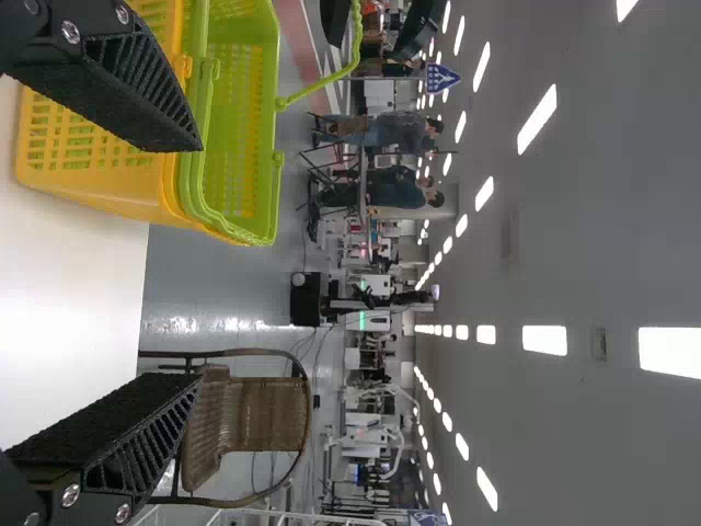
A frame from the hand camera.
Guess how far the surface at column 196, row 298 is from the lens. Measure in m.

It's roughly 2.424 m from the lens.

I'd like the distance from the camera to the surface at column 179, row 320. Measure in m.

That's 2.224 m.

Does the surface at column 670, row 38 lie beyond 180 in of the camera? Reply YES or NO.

NO

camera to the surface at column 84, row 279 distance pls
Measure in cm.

It's 55.1 cm away.

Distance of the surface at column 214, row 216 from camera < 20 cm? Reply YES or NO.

NO

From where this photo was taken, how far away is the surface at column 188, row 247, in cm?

Somewhere near 233.3 cm.

